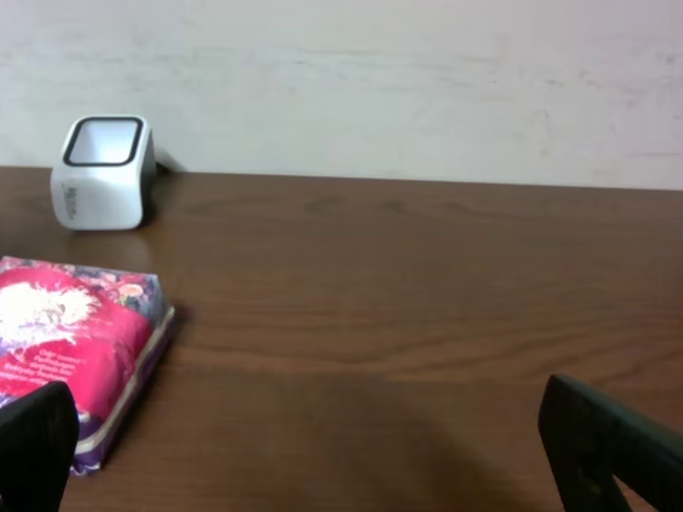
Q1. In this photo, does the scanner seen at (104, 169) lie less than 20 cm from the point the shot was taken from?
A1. Nope.

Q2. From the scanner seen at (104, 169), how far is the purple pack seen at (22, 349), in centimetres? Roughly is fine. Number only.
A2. 25

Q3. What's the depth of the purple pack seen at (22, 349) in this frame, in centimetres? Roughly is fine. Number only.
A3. 23

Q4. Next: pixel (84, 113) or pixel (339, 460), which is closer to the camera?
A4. pixel (339, 460)

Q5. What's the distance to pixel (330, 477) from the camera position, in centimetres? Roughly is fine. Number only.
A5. 25

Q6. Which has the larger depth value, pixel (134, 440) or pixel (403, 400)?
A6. pixel (403, 400)

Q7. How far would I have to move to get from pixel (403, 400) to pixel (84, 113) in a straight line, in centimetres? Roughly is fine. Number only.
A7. 51

